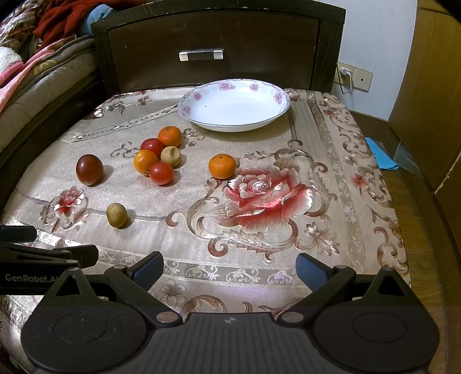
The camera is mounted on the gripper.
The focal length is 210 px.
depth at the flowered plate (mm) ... 355
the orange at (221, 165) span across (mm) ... 32
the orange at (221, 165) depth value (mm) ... 237
